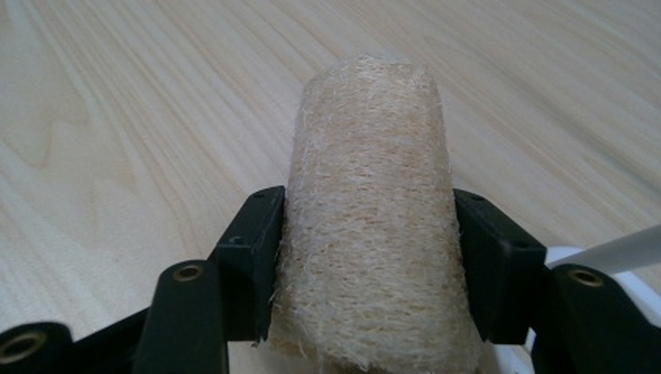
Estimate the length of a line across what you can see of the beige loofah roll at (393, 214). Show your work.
True size: about 4.3 cm
Edges: (288, 203), (455, 221)
Size in pixels = sqrt((455 - 288)^2 + (221 - 203)^2) = 168 px
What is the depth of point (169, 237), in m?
0.126
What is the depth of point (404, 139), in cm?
8.9
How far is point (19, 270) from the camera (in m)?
0.116
